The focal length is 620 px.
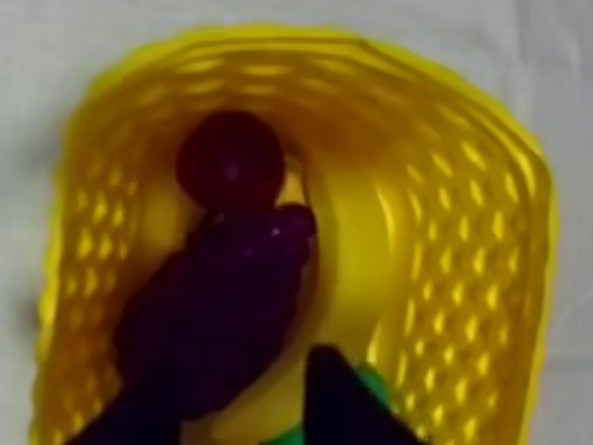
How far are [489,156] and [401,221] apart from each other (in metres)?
0.073

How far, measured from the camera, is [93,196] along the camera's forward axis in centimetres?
20.1

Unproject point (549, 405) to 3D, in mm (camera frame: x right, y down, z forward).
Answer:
(147, 105, 328)

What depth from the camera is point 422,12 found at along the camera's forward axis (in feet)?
1.034

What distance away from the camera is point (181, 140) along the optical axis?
262 millimetres

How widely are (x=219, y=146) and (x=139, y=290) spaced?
0.069m

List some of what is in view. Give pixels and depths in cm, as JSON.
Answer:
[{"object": "yellow toy banana", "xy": [314, 303], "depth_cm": 28.9}]

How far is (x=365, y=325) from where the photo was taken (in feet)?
0.979

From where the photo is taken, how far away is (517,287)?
9.26 inches

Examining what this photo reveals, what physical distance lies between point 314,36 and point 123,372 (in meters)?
0.151

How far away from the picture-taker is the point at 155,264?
26.9 centimetres

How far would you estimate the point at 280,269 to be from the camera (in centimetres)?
25.7

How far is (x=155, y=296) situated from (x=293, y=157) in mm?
90

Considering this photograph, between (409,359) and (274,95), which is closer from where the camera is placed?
(274,95)

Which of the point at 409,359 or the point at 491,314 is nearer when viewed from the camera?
the point at 491,314

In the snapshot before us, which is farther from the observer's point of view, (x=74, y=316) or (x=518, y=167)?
(x=518, y=167)

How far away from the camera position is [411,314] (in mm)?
296

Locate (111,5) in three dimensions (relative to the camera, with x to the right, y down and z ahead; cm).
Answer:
(-9.0, -10.7, 28.3)
